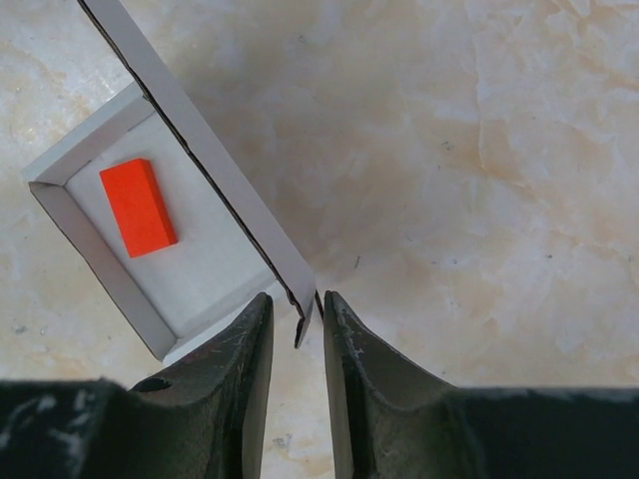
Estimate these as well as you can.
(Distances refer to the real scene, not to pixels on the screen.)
distance between point 436,368 and point 201,259 ... 15.2 centimeters
line length point 578,47 to point 244,431 ... 26.6 centimeters
point 148,246 or point 244,431 farther away ... Point 148,246
estimated 3D distance, point 148,246 to point 65,113 ... 9.3 centimeters
range to point 76,151 ... 22.5 centimeters
point 201,259 depth (from camera) ... 24.8 centimeters
depth of point 65,113 ... 24.3 centimeters
